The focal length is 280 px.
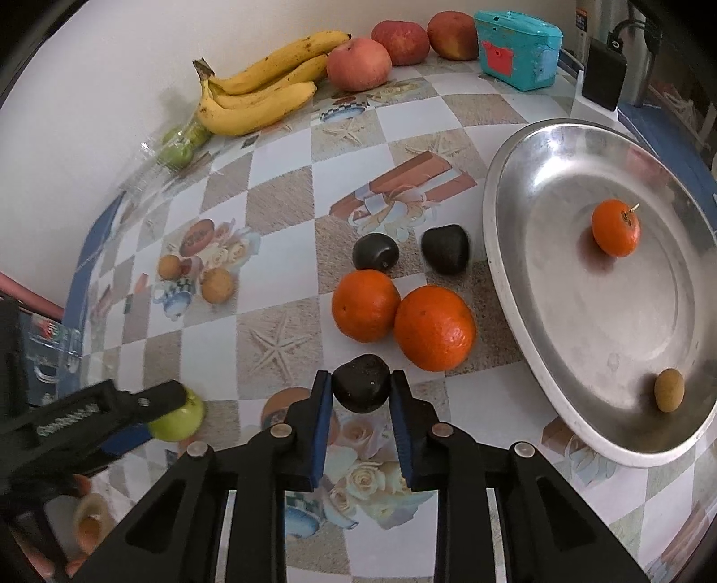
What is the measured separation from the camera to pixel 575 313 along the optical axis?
0.402 feet

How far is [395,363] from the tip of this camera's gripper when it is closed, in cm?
2.7

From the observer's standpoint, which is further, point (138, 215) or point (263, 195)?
point (138, 215)

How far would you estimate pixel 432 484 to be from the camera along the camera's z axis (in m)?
0.064

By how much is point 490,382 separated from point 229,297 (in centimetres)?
18.8

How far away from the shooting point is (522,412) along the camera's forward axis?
11.9 centimetres

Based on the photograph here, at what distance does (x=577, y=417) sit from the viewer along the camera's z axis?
83 mm

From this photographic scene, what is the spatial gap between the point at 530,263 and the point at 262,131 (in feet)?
1.020

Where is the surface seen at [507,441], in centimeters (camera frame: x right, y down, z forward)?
(7.9, 7.0, 11.6)

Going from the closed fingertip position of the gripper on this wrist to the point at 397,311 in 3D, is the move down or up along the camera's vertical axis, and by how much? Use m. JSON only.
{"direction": "up", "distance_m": 0.035}

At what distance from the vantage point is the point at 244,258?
0.669ft

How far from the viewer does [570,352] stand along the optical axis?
0.117m

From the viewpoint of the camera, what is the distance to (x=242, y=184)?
0.236 metres

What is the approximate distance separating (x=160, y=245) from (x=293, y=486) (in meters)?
0.314

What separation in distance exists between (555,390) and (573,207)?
13.4cm

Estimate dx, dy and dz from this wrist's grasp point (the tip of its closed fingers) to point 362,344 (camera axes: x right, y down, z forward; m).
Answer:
(0.002, -0.016, 0.027)

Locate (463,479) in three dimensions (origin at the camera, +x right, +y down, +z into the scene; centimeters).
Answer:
(2.6, 4.2, 5.5)

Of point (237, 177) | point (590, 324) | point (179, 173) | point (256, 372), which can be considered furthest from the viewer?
point (179, 173)

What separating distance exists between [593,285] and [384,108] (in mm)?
236

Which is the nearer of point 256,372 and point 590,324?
point 590,324

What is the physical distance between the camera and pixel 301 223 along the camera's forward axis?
197 millimetres

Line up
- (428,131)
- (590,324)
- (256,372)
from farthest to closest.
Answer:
(428,131) > (256,372) > (590,324)

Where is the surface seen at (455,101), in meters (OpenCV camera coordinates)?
(0.094, -0.200, 0.197)

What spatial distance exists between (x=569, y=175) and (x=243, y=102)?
0.370 meters

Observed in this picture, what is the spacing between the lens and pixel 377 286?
132mm

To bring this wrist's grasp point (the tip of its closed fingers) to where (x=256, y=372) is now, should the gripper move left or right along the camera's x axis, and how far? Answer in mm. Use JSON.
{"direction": "left", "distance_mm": 68}

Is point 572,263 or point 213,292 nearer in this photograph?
point 572,263
